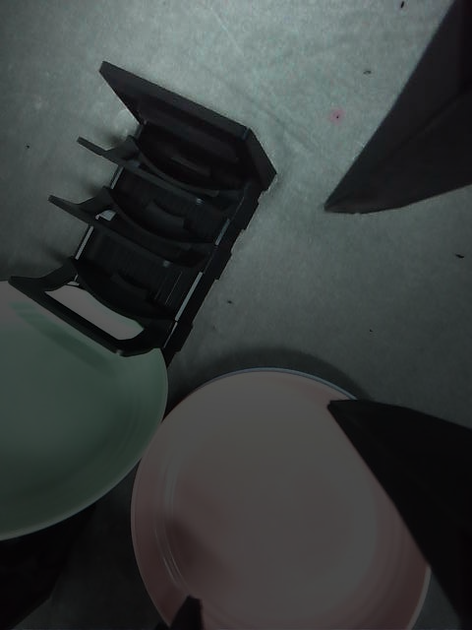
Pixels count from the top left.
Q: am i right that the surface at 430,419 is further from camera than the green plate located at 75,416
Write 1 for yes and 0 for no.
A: 0
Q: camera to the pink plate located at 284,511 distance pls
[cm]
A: 32.2 centimeters
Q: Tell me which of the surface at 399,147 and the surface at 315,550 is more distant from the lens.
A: the surface at 315,550
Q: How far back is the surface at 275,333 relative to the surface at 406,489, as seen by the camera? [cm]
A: 25.3 centimeters
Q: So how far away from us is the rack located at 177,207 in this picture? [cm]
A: 34.8 centimeters
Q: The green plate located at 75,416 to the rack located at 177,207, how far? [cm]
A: 17.2 centimeters
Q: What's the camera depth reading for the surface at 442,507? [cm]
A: 7.1 centimeters
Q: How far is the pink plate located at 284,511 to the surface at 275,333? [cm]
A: 12.8 centimeters
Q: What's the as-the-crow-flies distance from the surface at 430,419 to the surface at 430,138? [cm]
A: 6.4 centimeters
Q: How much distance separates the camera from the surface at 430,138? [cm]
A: 7.7 centimeters
